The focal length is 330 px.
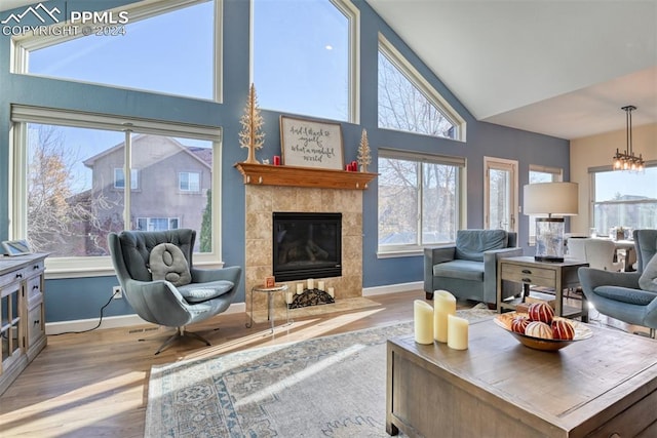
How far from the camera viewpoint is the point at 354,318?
11.0 feet

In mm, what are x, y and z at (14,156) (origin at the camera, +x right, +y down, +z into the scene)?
(-2758, -551, 2902)

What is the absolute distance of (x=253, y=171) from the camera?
3611 mm

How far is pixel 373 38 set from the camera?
4512 millimetres

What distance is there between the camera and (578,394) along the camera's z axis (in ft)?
3.61

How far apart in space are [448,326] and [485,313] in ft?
7.59

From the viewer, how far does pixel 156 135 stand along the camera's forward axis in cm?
340

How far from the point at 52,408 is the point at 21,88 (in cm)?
268

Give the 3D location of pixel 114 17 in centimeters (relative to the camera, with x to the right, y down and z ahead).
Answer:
(-213, -200, 329)

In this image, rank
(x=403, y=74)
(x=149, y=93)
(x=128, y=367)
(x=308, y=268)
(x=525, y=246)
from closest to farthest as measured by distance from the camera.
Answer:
(x=128, y=367) → (x=149, y=93) → (x=308, y=268) → (x=403, y=74) → (x=525, y=246)

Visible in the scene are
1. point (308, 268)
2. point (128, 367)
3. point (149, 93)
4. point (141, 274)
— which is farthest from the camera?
point (308, 268)

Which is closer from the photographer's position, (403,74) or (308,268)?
(308,268)

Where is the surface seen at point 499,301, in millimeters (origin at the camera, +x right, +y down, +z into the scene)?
(1787, 859, 3451)

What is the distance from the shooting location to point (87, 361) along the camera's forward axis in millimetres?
2383

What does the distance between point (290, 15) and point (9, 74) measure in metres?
2.93

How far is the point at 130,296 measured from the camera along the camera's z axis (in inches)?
98.3

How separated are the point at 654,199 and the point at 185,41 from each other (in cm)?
720

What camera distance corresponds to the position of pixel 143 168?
336 cm

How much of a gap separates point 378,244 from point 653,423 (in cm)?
337

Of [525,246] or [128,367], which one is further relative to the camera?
[525,246]

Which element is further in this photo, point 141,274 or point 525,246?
point 525,246

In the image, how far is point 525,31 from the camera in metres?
3.77

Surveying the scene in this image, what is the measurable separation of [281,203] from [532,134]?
4.88 meters
